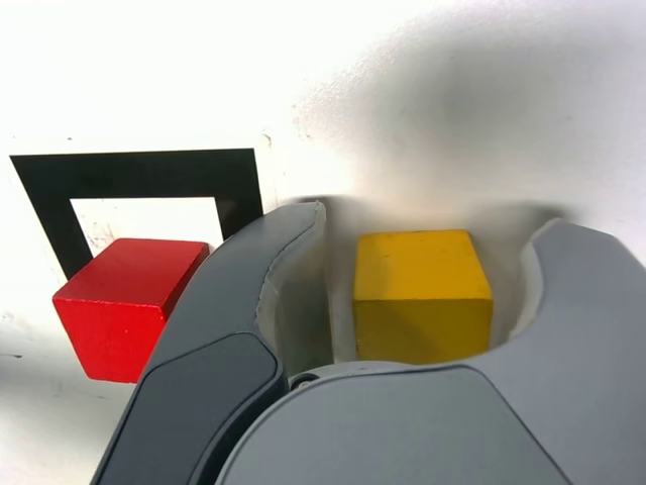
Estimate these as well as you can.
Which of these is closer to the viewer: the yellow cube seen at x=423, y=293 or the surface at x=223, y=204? The yellow cube seen at x=423, y=293
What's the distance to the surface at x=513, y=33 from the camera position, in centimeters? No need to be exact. About 11 centimeters
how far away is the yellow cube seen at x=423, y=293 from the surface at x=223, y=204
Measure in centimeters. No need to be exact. About 8 centimeters
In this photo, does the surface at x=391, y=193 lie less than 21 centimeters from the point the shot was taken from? Yep
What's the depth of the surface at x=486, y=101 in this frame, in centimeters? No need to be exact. About 12 centimeters
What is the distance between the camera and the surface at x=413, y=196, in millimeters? About 138 millimeters
